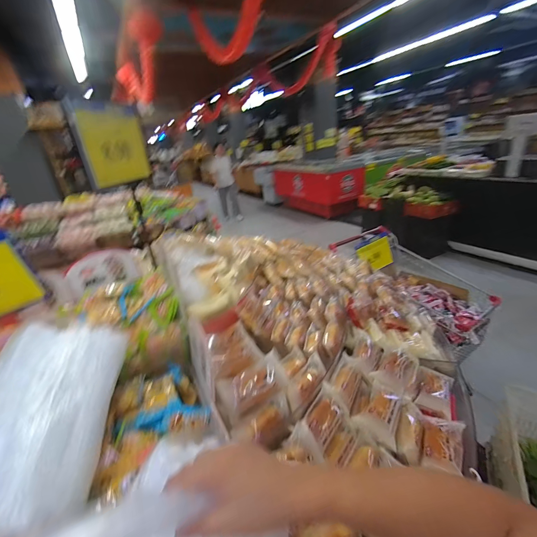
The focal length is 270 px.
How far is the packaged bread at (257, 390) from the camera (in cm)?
59.2
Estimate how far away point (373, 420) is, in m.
0.569
